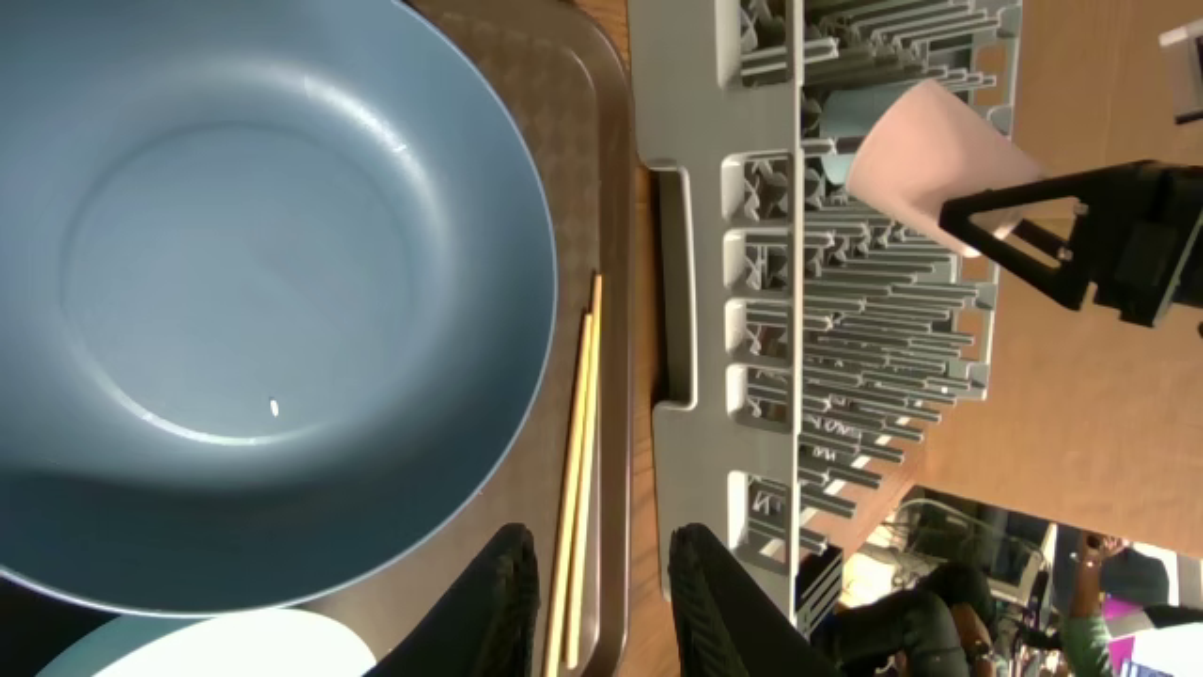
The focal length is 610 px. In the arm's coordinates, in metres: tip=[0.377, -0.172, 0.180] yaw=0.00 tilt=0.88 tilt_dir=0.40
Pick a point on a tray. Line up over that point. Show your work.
Tray: pixel (536, 46)
Going straight down, the gripper lands at: (224, 379)
Error right in the picture ≈ 0.146 m
Error up in the picture ≈ 0.145 m
Picture right, in the arm's axes = (cos(yaw), sin(yaw)) = (cos(0.00), sin(0.00)) = (1.000, 0.000)
Picture up, in the arm's axes = (-sin(yaw), cos(yaw)) = (0.000, 1.000)
Move = error right * picture right + error up * picture up = 0.146 * (1.000, 0.000) + 0.145 * (0.000, 1.000) = (0.146, 0.145) m
Goal = tip + move = (0.377, -0.172) + (0.146, 0.145) = (0.523, -0.027) m
Length of the move = sqrt(0.146^2 + 0.145^2) = 0.206 m
Lined up before the move (within 0.02 m)? 0.206 >= 0.02, so no
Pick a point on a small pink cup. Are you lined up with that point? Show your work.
Small pink cup: pixel (933, 157)
Going straight down, the gripper lands at: (224, 379)
Error right in the picture ≈ 0.310 m
Error up in the picture ≈ 0.098 m
Picture right, in the arm's axes = (cos(yaw), sin(yaw)) = (cos(0.00), sin(0.00)) = (1.000, 0.000)
Picture up, in the arm's axes = (-sin(yaw), cos(yaw)) = (0.000, 1.000)
Move = error right * picture right + error up * picture up = 0.310 * (1.000, 0.000) + 0.098 * (0.000, 1.000) = (0.310, 0.098) m
Goal = tip + move = (0.377, -0.172) + (0.310, 0.098) = (0.687, -0.074) m
Length of the move = sqrt(0.310^2 + 0.098^2) = 0.325 m
Lined up (within 0.02 m)? 0.325 >= 0.02, so no
